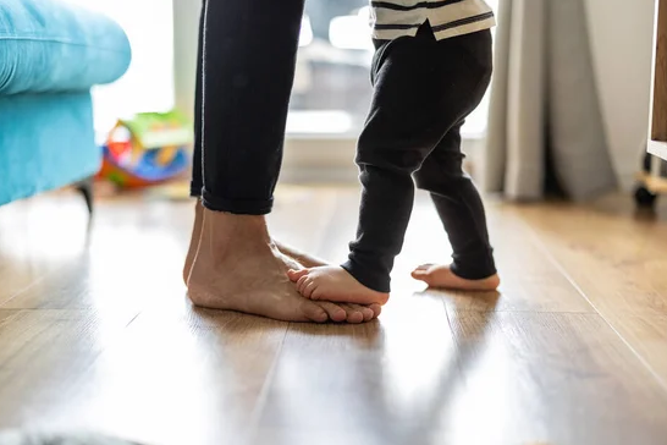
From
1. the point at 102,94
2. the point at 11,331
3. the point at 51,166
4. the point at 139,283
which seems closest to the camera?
the point at 11,331

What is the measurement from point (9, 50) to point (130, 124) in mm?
1187

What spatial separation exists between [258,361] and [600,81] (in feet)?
6.46

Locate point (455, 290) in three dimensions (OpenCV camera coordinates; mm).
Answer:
(186, 104, 1427)

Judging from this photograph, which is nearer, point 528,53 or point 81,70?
point 81,70

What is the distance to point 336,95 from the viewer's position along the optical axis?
3.04 m

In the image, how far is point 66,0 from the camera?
1853 millimetres

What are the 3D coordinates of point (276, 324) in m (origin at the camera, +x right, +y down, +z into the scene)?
(-0.07, 0.13, 1.20)

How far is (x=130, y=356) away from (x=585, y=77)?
5.67 ft

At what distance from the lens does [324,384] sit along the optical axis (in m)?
0.96

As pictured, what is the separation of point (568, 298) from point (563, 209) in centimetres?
99

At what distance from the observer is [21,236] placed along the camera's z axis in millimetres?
1908

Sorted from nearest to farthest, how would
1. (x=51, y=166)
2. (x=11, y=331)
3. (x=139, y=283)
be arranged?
1. (x=11, y=331)
2. (x=139, y=283)
3. (x=51, y=166)

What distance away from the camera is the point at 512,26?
2432 mm

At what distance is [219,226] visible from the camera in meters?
1.24

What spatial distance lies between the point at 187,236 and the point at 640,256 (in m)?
0.89

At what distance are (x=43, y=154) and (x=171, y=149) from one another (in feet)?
3.11

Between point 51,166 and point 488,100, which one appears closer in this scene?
point 51,166

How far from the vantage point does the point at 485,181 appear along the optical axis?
99.5 inches

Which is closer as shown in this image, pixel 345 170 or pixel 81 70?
pixel 81 70

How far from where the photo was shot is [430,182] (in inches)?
53.9

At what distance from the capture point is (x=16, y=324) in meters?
1.21

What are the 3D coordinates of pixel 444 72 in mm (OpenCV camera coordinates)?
(142, -192, 1195)
